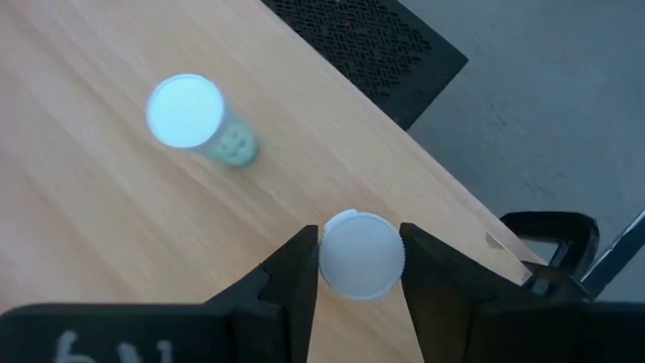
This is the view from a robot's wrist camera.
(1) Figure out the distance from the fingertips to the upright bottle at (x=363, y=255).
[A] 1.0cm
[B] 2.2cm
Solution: A
